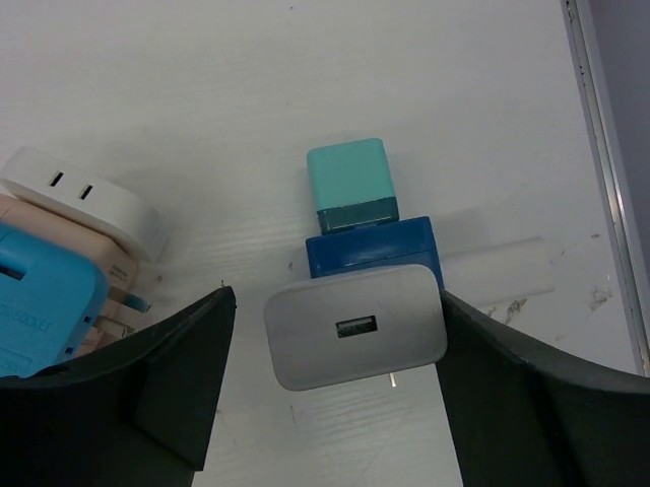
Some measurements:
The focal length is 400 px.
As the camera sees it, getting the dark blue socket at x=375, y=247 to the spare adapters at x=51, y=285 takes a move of 12.3cm left, 1.4cm down and 4.3cm back.
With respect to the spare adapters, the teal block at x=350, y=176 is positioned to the right in the frame.
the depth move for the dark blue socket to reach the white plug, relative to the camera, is closer
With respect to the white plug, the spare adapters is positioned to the left in the frame.
